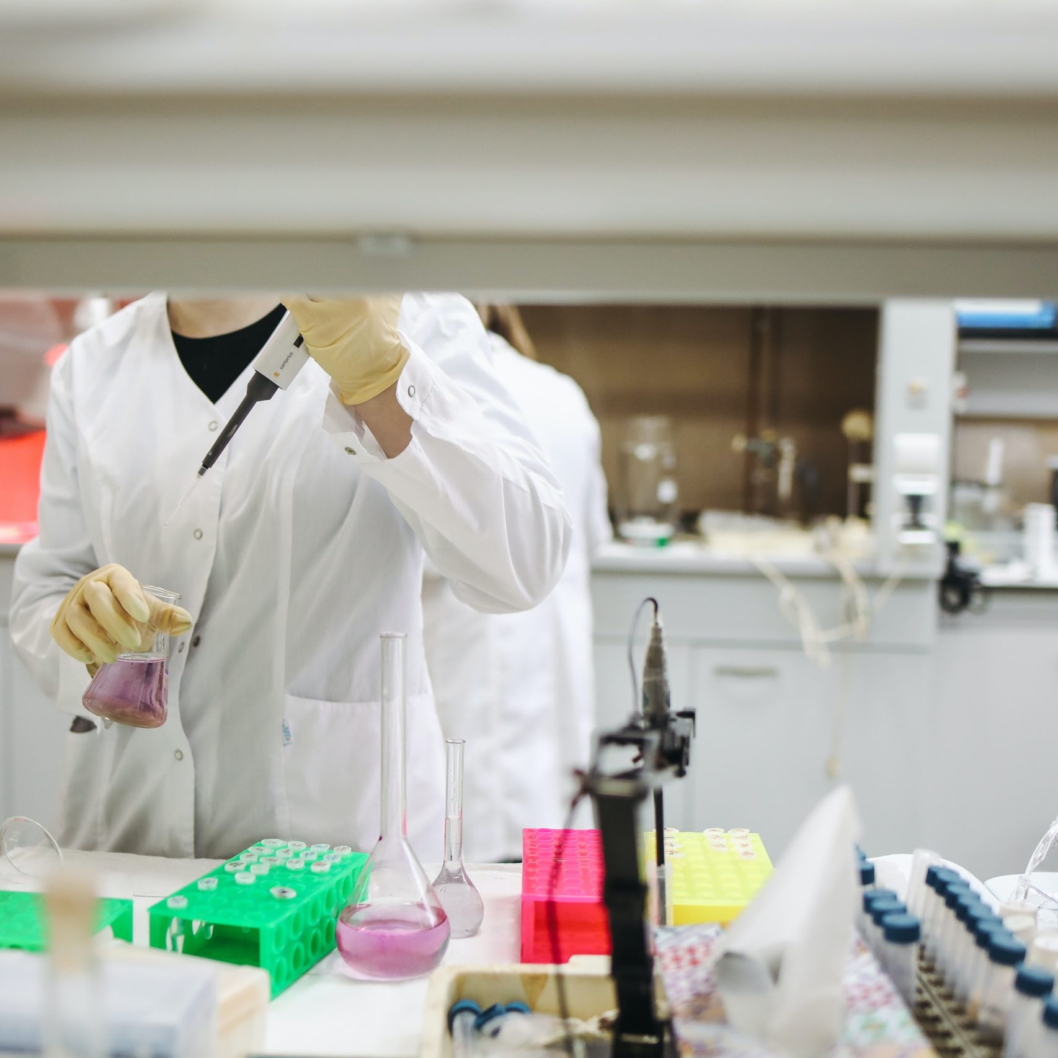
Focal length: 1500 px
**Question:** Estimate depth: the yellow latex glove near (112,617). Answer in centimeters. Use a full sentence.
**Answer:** The yellow latex glove near (112,617) is at a depth of 130.8 centimeters.

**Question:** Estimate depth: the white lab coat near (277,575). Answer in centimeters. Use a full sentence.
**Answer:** The white lab coat near (277,575) is at a depth of 152.1 centimeters.

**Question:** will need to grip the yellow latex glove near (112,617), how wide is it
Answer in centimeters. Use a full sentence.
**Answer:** The physical width of the yellow latex glove near (112,617) comes out to 8.0 centimeters.

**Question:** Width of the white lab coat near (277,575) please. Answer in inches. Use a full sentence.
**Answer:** The estimated width of the white lab coat near (277,575) is 20.1 inches.

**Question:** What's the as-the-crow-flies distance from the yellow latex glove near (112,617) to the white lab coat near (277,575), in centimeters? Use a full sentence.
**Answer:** The direct distance between the yellow latex glove near (112,617) and the white lab coat near (277,575) works out to 24.6 centimeters.

